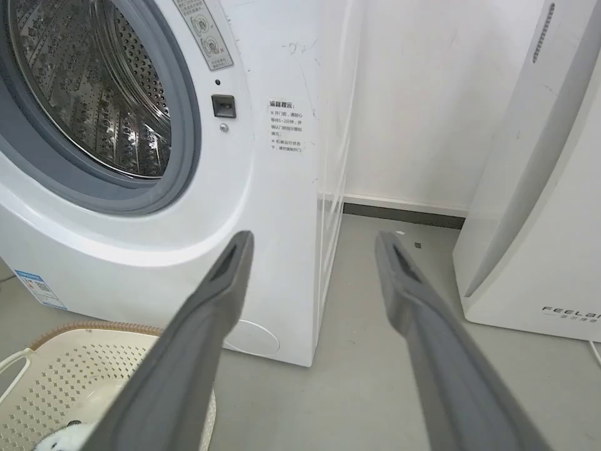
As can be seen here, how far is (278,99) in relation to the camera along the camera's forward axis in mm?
272

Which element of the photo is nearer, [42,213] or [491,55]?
[42,213]

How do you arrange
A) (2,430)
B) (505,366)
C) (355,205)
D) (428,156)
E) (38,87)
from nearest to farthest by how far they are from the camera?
(2,430) → (38,87) → (505,366) → (428,156) → (355,205)

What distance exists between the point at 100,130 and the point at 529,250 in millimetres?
756

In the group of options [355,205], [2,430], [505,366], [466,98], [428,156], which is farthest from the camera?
[355,205]

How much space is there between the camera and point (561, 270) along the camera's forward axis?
0.496 metres

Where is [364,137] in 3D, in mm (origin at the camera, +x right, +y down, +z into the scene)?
(171, -234, 814)

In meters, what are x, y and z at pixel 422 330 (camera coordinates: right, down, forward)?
(0.030, 0.026, 0.076)

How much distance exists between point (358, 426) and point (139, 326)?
39.4cm

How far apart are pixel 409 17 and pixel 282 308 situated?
63.6 cm

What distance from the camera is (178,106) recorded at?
31.6 centimetres

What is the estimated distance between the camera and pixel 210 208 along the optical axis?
1.315 ft

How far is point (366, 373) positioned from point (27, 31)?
0.784 metres

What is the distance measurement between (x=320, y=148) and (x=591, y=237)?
451mm

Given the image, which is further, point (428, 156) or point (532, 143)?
point (428, 156)

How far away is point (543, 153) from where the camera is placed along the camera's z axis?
1.408 feet

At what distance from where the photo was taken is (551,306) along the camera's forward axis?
1.831ft

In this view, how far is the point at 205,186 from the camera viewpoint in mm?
381

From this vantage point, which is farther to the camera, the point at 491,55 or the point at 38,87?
the point at 491,55

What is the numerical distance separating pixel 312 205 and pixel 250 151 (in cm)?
8.8

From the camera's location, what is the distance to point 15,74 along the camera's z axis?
436 mm

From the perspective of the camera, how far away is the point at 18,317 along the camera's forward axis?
2.262ft

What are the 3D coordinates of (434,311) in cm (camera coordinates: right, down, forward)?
(3.5, 2.2, 7.8)
